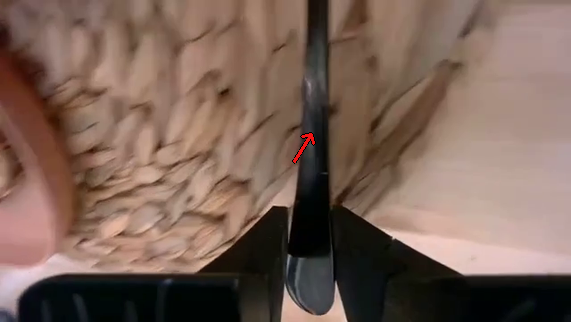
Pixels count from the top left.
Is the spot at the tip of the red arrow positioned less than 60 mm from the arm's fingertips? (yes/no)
Yes.

